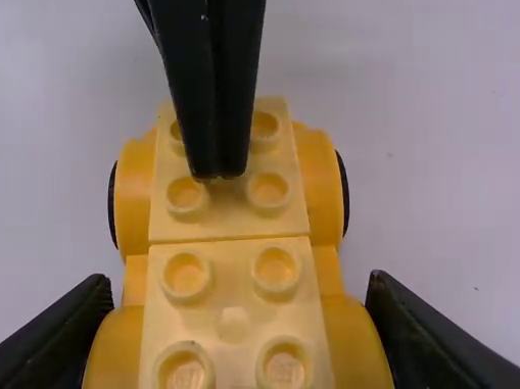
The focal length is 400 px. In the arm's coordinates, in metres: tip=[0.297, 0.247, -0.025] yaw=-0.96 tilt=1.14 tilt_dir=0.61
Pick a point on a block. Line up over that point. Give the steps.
Block: at (232, 318)
Going straight down, the gripper lands at: (238, 295)
Gap right in the image: about -0.001 m
Gap up in the image: about -0.012 m
Image right, in the arm's axes = (cos(yaw), sin(yaw)) = (cos(-0.96), sin(-0.96)) = (0.574, -0.819)
Image up, in the arm's axes = (-sin(yaw), cos(yaw)) = (0.819, 0.574)
Move = gap right * image right + gap up * image up = -0.001 * (0.574, -0.819) + (-0.012) * (0.819, 0.574) = (-0.010, -0.006) m
New position = tip + move = (0.297, 0.247) + (-0.010, -0.006) = (0.287, 0.241) m
Distance to move = sqrt((-0.010)^2 + (-0.006)^2) = 0.012 m
Lined up before the move (within 0.02 m)? 0.012 < 0.02, so yes
